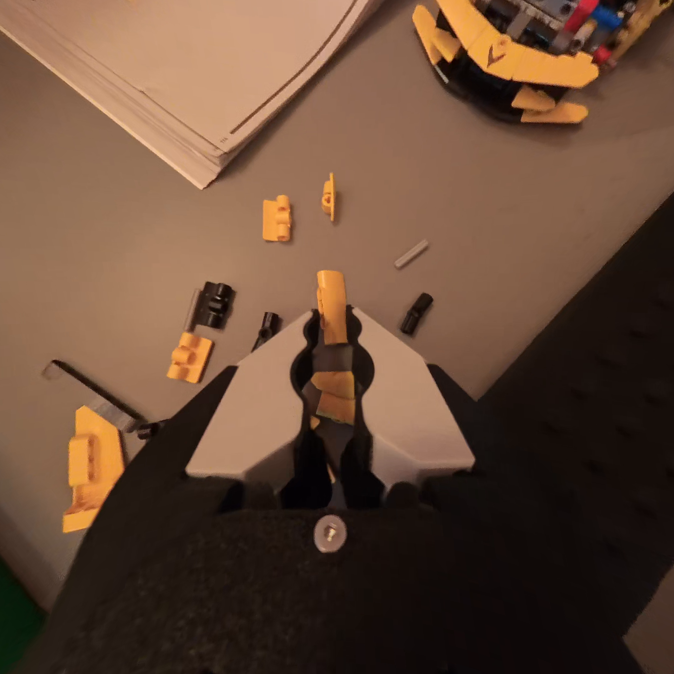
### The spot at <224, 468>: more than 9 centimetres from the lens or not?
no

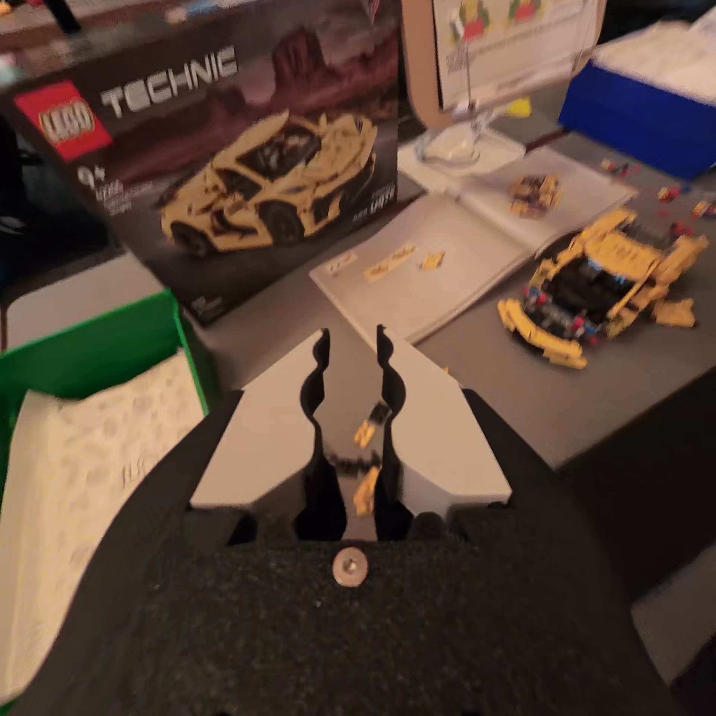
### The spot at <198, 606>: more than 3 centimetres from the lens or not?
yes

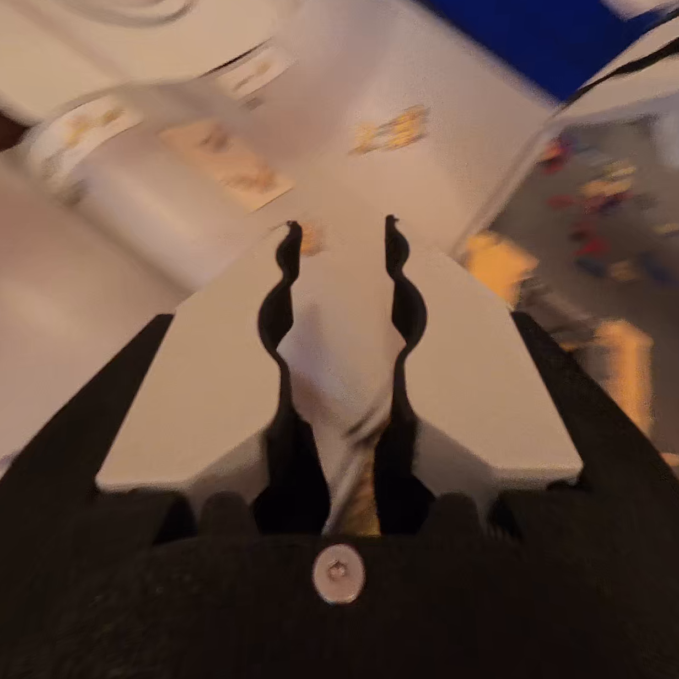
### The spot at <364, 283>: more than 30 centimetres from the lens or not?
no

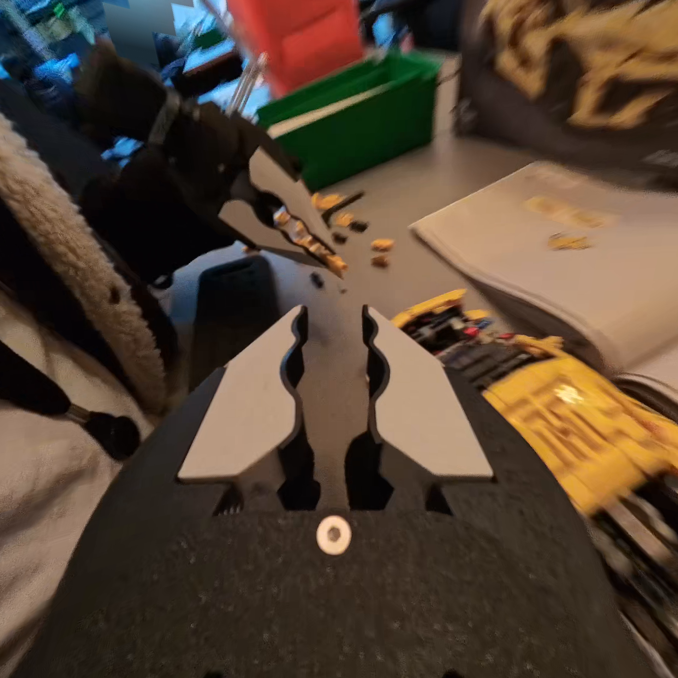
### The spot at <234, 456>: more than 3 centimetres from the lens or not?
yes

